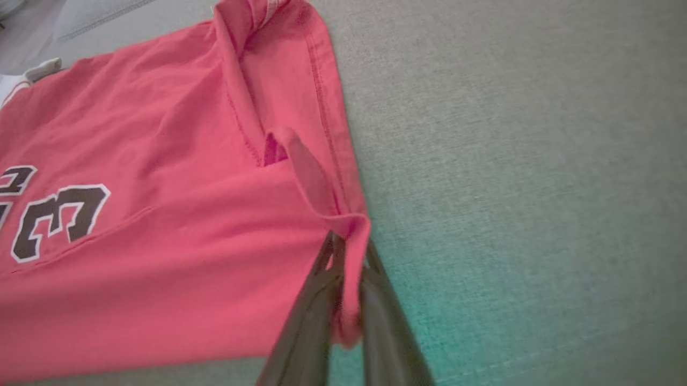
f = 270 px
**Question:** hey which is further back, the point at (x=594, y=17) or the point at (x=604, y=261)
**Answer:** point at (x=594, y=17)

**Question:** If I'm looking through this camera, how far away is the garment at (x=161, y=215)? (in centimeters) Round it. Just the number.
**Answer:** 14

**Question:** If I'm looking through this camera, how far away is the point at (x=221, y=321)? (in centimeters) Round it. Just the number.
**Answer:** 12

**Question:** How far away does the point at (x=269, y=251) sit from the point where this was shot? (in centimeters) Round it. Just the number.
**Answer:** 12

